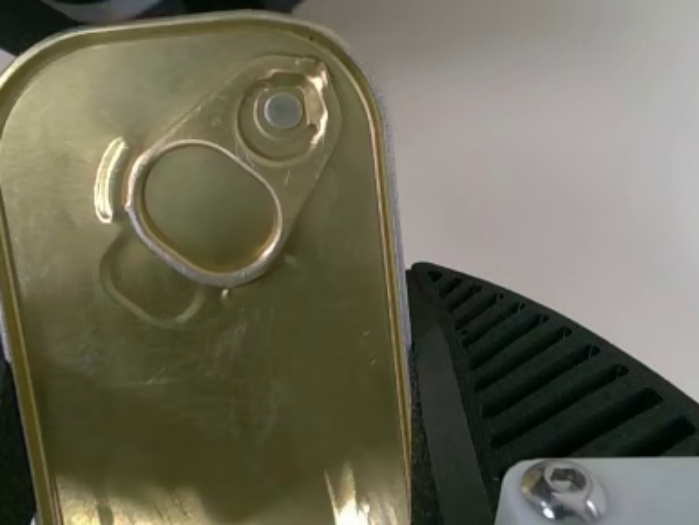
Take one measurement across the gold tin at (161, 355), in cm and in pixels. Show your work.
True size ≈ 5.2 cm
Endpoints: (14, 372), (403, 328)
Size in the image = √((403 − 14)² + (372 − 328)²) = 391 px
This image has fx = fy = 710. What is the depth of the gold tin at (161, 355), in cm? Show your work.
Distance from the camera = focal length × true size / size in the image = 710 × 5.2 / 391 = 9.4 cm
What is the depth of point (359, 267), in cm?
9.7
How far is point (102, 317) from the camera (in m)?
0.094
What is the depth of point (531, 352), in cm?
9.1
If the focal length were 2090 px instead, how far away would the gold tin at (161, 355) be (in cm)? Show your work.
Distance from the camera = focal length × true size / size in the image = 2090 × 5.2 / 391 = 27.8 cm
